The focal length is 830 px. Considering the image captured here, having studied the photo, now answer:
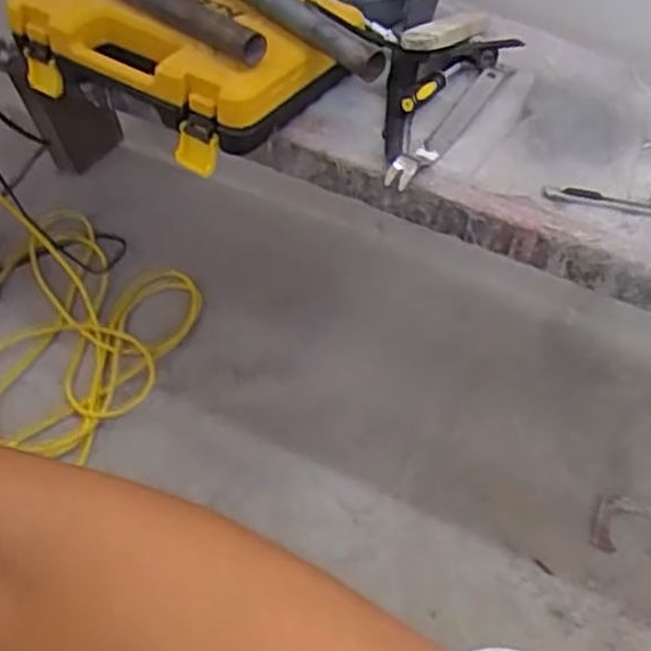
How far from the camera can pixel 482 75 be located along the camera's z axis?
0.756 metres

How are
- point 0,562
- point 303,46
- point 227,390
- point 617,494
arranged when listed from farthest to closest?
1. point 227,390
2. point 617,494
3. point 303,46
4. point 0,562

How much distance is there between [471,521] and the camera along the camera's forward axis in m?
0.940

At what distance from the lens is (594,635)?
86.2cm

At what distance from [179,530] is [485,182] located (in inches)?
17.81

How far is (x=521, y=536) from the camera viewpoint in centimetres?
92.4

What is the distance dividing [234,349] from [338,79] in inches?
17.58

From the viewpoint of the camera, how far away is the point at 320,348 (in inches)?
42.16

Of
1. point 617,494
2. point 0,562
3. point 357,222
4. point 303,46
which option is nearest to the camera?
point 0,562

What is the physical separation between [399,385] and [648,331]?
0.353 metres

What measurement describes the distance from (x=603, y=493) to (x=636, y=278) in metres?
0.417

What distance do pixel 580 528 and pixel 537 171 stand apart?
44.9cm

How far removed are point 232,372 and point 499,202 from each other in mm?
522

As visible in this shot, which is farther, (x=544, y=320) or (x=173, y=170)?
(x=173, y=170)

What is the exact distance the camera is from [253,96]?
25.36 inches

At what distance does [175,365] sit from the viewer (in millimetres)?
1090

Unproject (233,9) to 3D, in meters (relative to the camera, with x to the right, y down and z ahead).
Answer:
(-0.081, -0.277, 0.723)

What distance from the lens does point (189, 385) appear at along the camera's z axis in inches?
42.50

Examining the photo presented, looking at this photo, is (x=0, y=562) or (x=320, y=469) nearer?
(x=0, y=562)

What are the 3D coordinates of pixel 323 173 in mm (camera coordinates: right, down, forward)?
(-2, -129, 705)

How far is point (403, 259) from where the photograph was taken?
121.7 centimetres

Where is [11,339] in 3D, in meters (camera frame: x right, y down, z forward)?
(-0.415, 0.017, 1.125)
